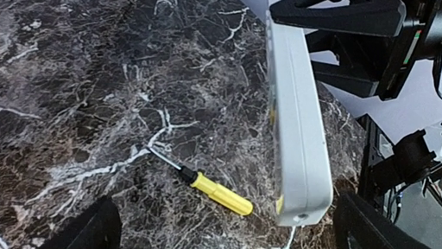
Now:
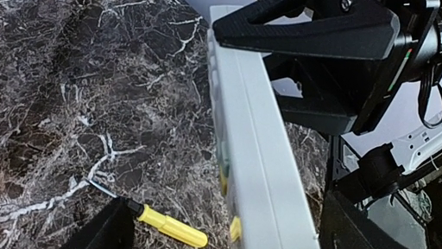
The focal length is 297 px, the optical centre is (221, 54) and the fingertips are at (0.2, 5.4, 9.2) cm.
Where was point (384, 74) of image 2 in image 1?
[397, 49]
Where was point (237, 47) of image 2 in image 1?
[286, 24]
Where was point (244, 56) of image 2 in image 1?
[291, 31]
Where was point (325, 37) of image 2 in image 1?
[349, 18]
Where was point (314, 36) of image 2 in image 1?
[341, 18]
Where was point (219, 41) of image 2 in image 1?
[273, 19]
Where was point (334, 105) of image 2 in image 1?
[361, 72]
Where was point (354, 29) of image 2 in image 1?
[371, 13]
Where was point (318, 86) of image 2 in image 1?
[351, 58]
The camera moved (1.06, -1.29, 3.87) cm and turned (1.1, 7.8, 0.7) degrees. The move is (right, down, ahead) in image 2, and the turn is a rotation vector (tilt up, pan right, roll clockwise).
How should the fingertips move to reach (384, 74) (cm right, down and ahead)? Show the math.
In image 1: (397, 49)
Lens distortion: too large to triangulate
Depth by eye ~ 13.4 cm
Right of the camera ~ 8.2 cm
Down from the camera ~ 1.0 cm
Offset = (right, down, depth) - fingertips = (8.2, 1.0, 13.4) - (0.2, 5.4, 9.2) = (8.0, -4.4, 4.2) cm
If I closed now, would that point be between the fingertips? no
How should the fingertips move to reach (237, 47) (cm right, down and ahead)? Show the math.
In image 1: (286, 24)
Lens distortion: too large to triangulate
Depth by eye ~ 12.7 cm
Right of the camera = (x - centre x) * depth / focal length = (237 - 221) * 12.7 / 297 = 0.7 cm
Down from the camera = (y - centre y) * depth / focal length = (47 - 54) * 12.7 / 297 = -0.3 cm
Offset = (right, down, depth) - fingertips = (0.7, -0.3, 12.7) - (0.2, 5.4, 9.2) = (0.5, -5.7, 3.5) cm
If I closed now, would that point be between the fingertips? no
